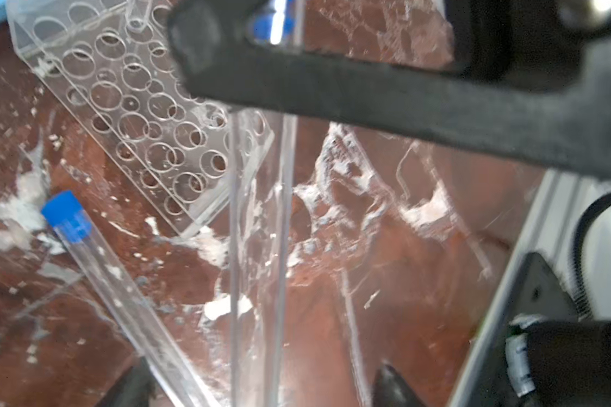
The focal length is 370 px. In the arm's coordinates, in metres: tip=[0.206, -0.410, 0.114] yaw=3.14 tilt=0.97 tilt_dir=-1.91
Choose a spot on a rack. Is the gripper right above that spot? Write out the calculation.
Rack: at (136, 102)
Going straight down, the gripper lands at: (164, 375)
Gap right in the picture ≈ -0.032 m
Gap up in the picture ≈ 0.135 m
Picture right, in the arm's axes = (cos(yaw), sin(yaw)) = (cos(3.14), sin(3.14)) = (-1.000, 0.002)
Picture up, in the arm's axes = (-sin(yaw), cos(yaw)) = (-0.002, -1.000)
Move = gap right × picture right + gap up × picture up = -0.032 × (-1.000, 0.002) + 0.135 × (-0.002, -1.000) = (0.032, -0.135) m
Goal = tip + move = (0.206, -0.410) + (0.032, -0.135) = (0.238, -0.545) m
Distance to move = √(0.032² + (-0.135)²) = 0.139 m
Lined up (within 0.02 m)? 0.139 ≥ 0.02, so no
